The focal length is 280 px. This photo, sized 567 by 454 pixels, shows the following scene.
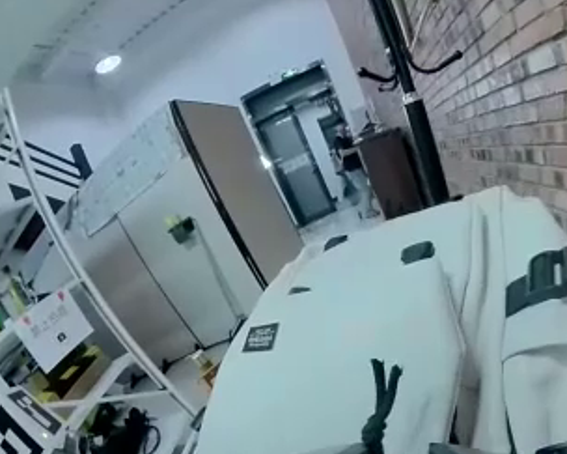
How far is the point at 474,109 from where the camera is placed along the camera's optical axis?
0.93 metres

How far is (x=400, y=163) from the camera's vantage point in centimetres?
259.9

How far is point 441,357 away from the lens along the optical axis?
0.12m

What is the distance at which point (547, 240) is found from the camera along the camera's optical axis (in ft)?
0.41

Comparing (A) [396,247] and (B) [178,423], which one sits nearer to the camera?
(A) [396,247]

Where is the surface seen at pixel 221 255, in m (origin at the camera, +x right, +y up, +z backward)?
(-0.475, -0.200, -2.280)

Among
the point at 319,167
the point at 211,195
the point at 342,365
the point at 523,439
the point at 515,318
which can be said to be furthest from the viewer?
the point at 319,167

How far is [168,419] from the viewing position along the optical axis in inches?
56.78

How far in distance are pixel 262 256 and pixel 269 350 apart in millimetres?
2167

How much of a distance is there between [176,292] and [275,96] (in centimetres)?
425.0

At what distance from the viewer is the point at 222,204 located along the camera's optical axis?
2.25m

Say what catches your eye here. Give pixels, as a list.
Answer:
- black pull cord (375, 430)

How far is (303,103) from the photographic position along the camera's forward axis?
17.734ft

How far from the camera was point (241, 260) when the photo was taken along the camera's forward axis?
7.377 ft

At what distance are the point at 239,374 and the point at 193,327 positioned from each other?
255.2 centimetres

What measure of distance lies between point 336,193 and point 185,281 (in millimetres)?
3750

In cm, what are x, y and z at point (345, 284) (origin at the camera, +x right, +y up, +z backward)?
(5.3, -4.9, -24.1)

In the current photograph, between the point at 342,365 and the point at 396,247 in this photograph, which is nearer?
the point at 342,365
